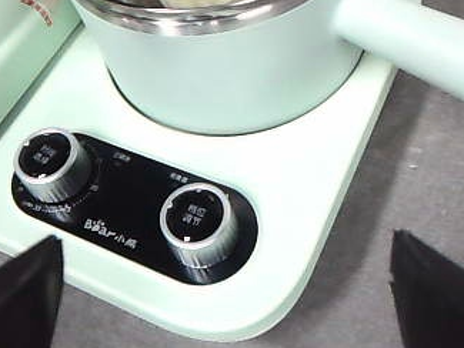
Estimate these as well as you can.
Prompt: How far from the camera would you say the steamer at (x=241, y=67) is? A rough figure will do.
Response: It's 0.29 meters away.

